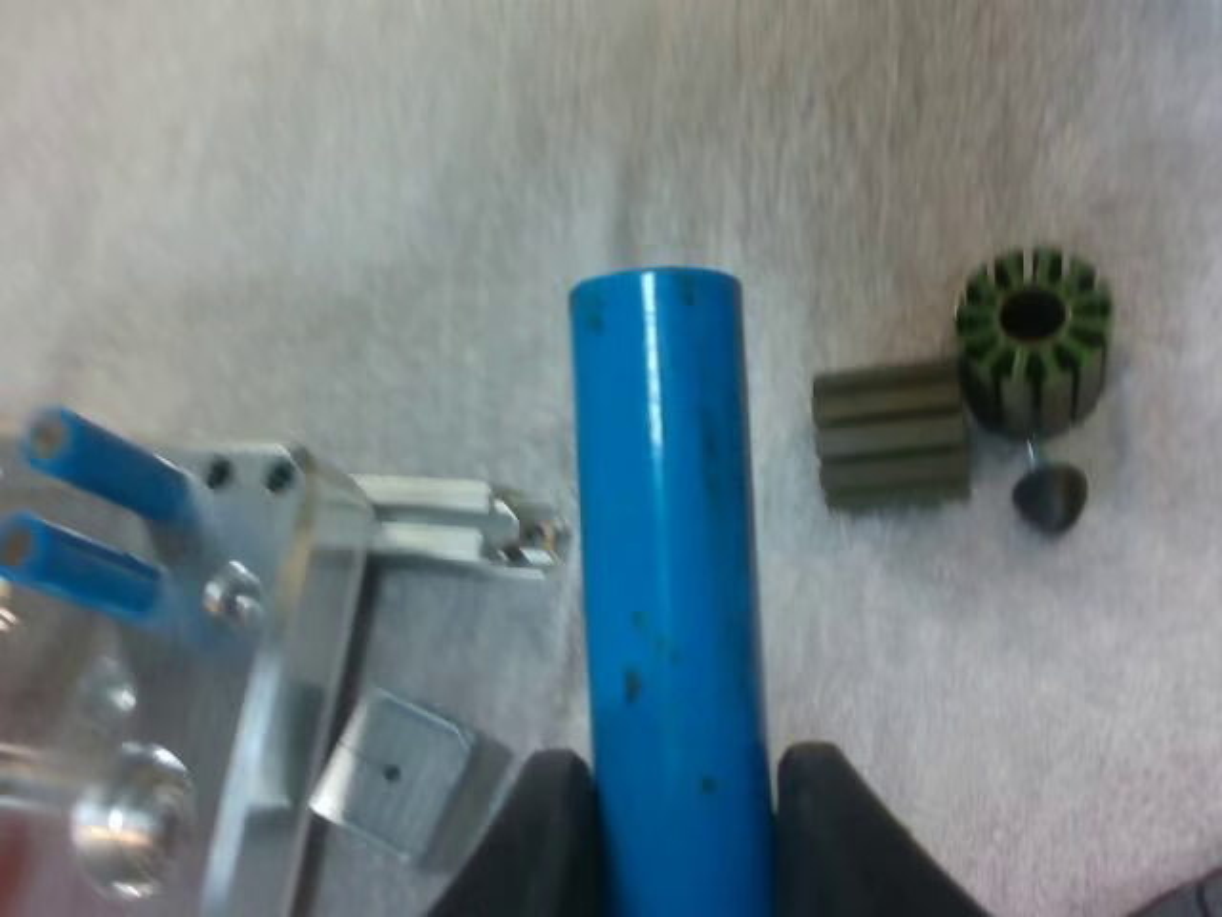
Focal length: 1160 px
If the round ribbed disc rolls and bumps the blue cylinder @ (x=663, y=453), does the blue cylinder @ (x=663, y=453) get pushed left or right as the camera sees it?

Left

If the round ribbed disc were turned to face the blue cylinder @ (x=663, y=453), would it be facing to the right or left in the photo?

Left

If the only one of the round ribbed disc and the blue cylinder @ (x=663, y=453) left unmoved is the one nearest the lens, is the round ribbed disc left unmoved?

No

When painting this scene from back to front, would the blue cylinder @ (x=663, y=453) be painted after the round ribbed disc?

Yes

